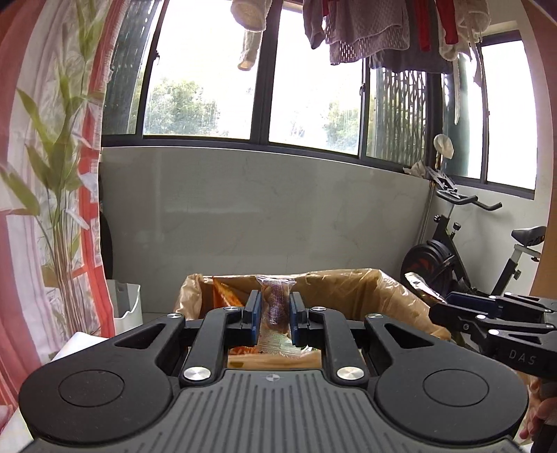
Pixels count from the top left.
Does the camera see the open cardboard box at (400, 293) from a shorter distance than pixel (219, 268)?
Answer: yes
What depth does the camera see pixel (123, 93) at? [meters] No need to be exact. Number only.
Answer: 1.2
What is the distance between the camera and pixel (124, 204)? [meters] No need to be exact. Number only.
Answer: 1.3
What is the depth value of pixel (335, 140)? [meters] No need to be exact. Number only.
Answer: 1.7
